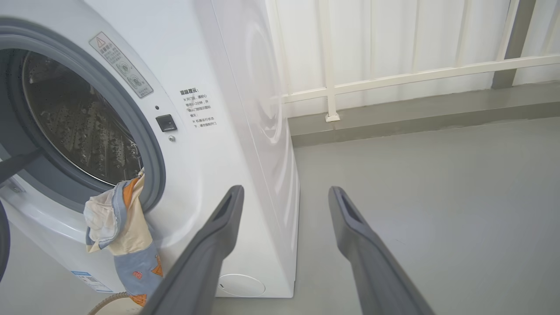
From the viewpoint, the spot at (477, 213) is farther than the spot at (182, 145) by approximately 29 centimeters.
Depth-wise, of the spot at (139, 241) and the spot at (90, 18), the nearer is the spot at (90, 18).
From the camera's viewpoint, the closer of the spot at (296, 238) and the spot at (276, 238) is the spot at (276, 238).
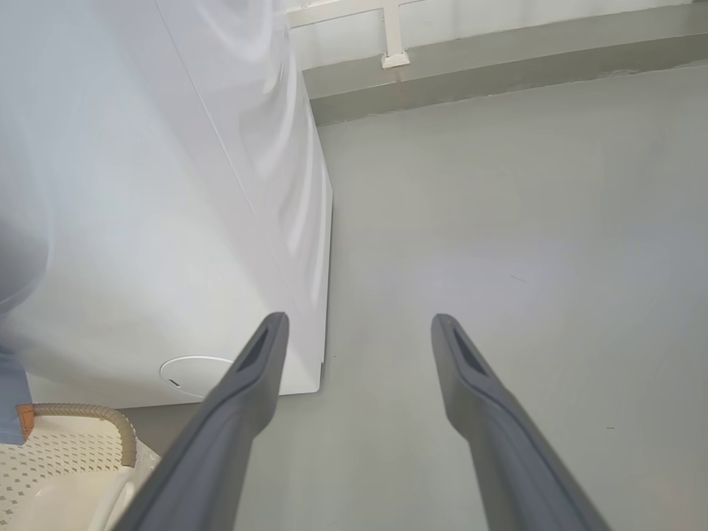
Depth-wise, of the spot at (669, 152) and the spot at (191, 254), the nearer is the spot at (191, 254).
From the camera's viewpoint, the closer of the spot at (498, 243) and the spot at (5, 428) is the spot at (5, 428).
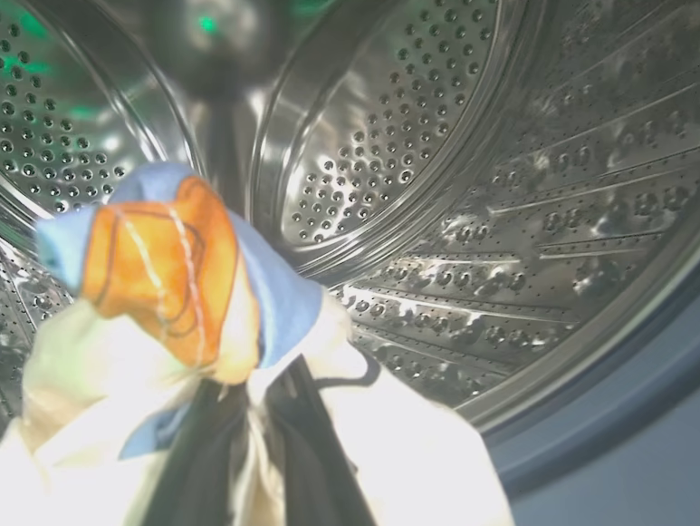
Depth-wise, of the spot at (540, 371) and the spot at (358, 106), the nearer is the spot at (540, 371).
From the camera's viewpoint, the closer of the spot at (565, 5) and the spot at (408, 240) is the spot at (565, 5).
